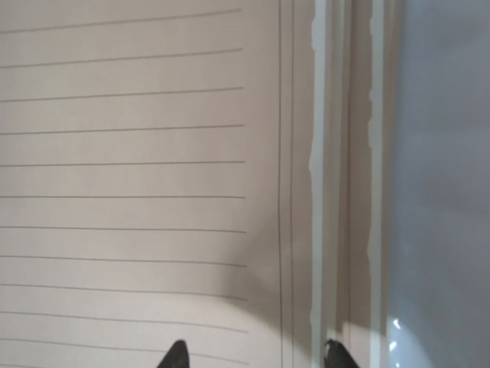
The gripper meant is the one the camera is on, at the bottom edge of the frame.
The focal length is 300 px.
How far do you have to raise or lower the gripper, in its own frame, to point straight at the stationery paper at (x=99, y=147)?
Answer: Move 5.0 centimetres up.
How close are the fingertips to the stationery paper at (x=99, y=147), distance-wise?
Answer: It measures 8.8 centimetres.
